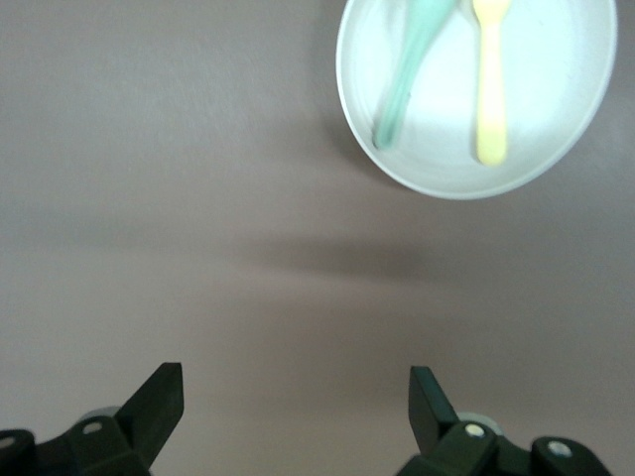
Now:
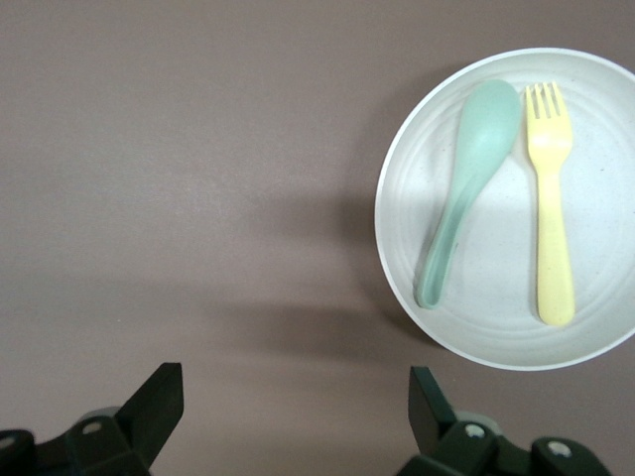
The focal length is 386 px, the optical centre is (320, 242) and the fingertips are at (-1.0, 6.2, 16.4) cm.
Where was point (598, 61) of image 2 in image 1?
out of view
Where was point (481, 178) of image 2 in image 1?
[428, 29]
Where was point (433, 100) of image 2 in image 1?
out of view
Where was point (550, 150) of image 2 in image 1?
[491, 2]
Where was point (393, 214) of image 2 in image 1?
[353, 67]
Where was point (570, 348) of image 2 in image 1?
[502, 179]
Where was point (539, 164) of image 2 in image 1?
[482, 15]
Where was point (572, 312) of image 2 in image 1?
[504, 153]
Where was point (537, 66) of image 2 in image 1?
out of view
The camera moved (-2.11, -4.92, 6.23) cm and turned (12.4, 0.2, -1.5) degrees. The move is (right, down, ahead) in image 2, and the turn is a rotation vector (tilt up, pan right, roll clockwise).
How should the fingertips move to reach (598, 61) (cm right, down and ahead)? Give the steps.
In image 1: out of view, so can't triangulate
Depth: about 22.9 cm
Right of the camera: about 16.7 cm
Down from the camera: about -10.8 cm
From the fingertips = (right, down, depth) - fingertips = (16.7, -10.8, 22.9) - (-1.0, 6.2, 16.4) = (17.7, -17.0, 6.5) cm
Would closing now pinch that exact spot? no
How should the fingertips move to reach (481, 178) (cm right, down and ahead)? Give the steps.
In image 1: (428, 29)
Lens distortion: small
Corrected for the turn = (428, 29) rotated by (-12.4, -0.2, 1.5) degrees = (421, 130)
Shift in x = 421 - 481 = -60 px
Pixels from centre = 421 - 320 = 101 px
Depth = (focal length * move right - pixels from centre * move ahead) / shift = (386 * (-2.11) - 101 * 6.23) / (-60) = (-814.46 - 629.23) / (-60) = -1443.69 / (-60) = 24.1 cm
Right of the camera = (x - centre x) * depth / focal length = (481 - 320) * 24.1 / 386 = 10.1 cm
Down from the camera = (y - centre y) * depth / focal length = (178 - 242) * 24.1 / 386 = -4.0 cm
From the fingertips = (right, down, depth) - fingertips = (10.1, -4.0, 24.1) - (-1.0, 6.2, 16.4) = (11.1, -10.2, 7.7) cm
Would closing now pinch that exact spot? no
